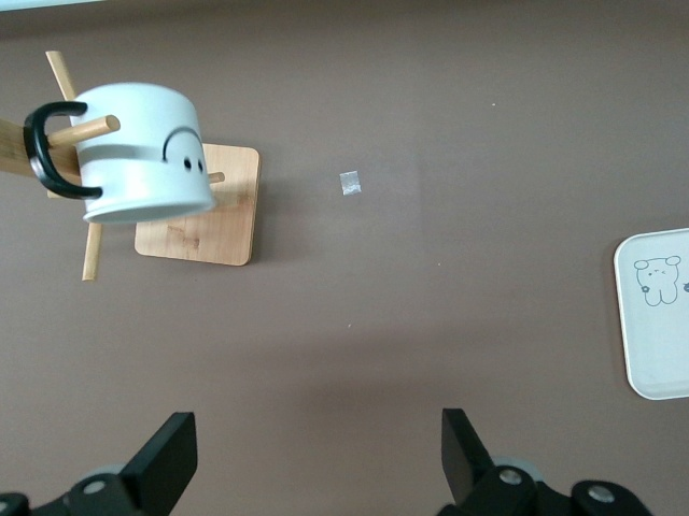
Q: how much the gripper must go left-right, up-down and front-back for touching the rack at (223, 228) in centimeters? A rough figure will do.
A: Left by 16 cm / up by 7 cm / forward by 41 cm
